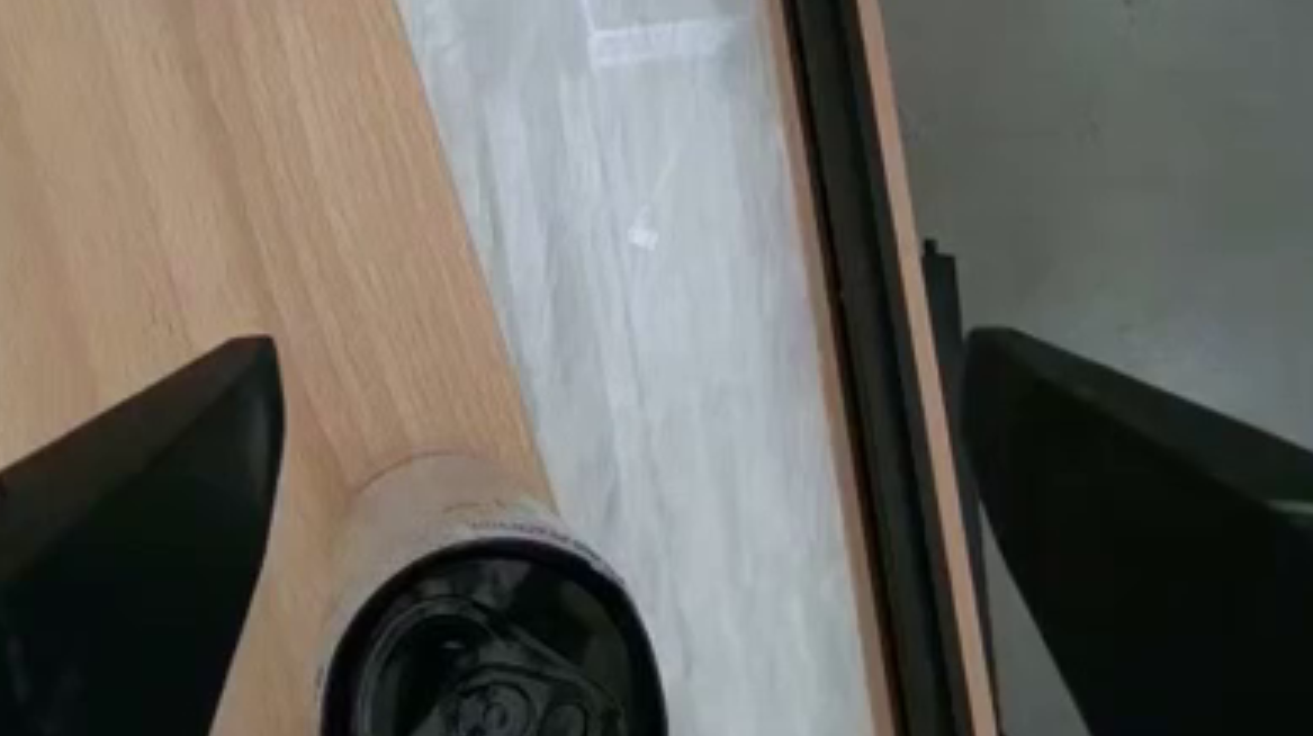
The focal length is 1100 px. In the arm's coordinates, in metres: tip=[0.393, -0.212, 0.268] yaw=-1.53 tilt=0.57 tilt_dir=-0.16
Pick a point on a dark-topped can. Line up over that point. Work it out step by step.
Dark-topped can: at (491, 690)
Spot straight below the gripper: (451, 424)
Offset right in the image ≈ -0.005 m, ignoring height (the point only appears right of the landing spot because of the viewpoint)
Offset up in the image ≈ -0.041 m
Image right, in the arm's axes = (cos(yaw), sin(yaw)) = (cos(-1.53), sin(-1.53)) = (0.041, -0.999)
Image up, in the arm's axes = (-sin(yaw), cos(yaw)) = (0.999, 0.041)
Move = offset right · image right + offset up · image up = -0.005 · (0.041, -0.999) + (-0.041) · (0.999, 0.041) = (-0.041, 0.003) m
Goal = tip + move = (0.393, -0.212) + (-0.041, 0.003) = (0.352, -0.209) m
Length of the move = √((-0.041)² + 0.003²) = 0.041 m
Lined up already (within 0.02 m)? 0.041 ≥ 0.02, so no
